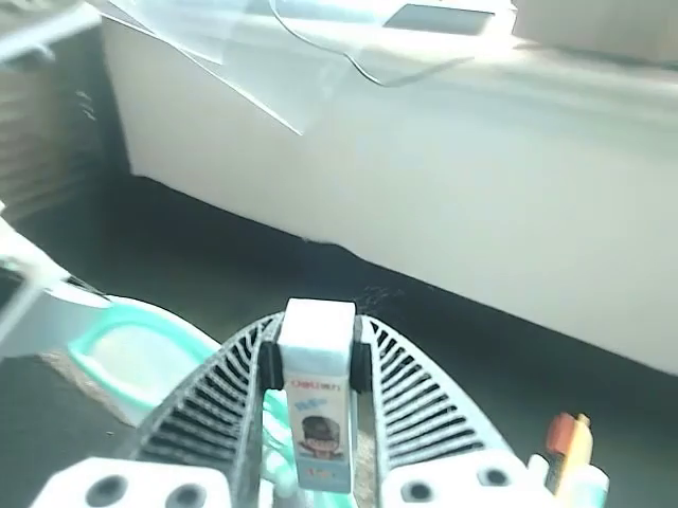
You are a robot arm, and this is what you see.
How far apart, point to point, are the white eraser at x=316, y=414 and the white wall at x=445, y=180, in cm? 40.0
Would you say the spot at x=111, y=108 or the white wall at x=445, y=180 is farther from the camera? spot at x=111, y=108
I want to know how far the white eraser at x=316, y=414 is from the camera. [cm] 12.9
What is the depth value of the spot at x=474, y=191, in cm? 47.9
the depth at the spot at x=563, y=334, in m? 0.506
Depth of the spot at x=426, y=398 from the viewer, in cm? 9.5
